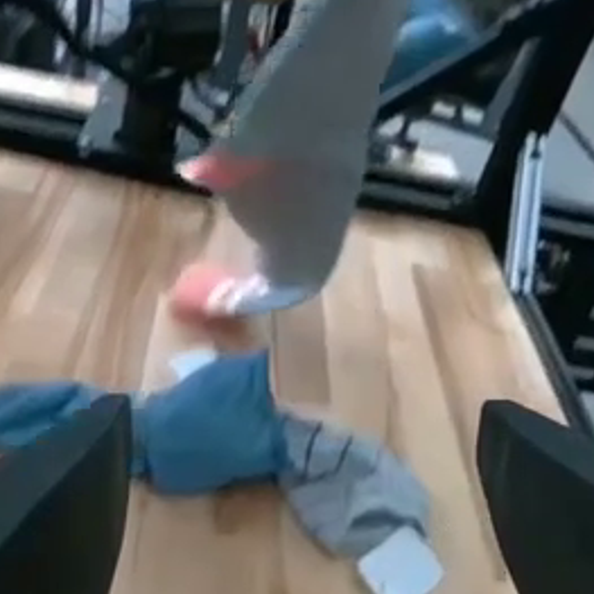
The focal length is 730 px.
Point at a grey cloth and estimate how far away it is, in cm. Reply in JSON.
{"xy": [357, 498], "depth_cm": 42.6}
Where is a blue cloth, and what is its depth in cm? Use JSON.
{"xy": [206, 423], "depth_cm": 42.6}
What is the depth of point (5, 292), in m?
0.540
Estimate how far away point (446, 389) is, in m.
0.548
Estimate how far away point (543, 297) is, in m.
0.809
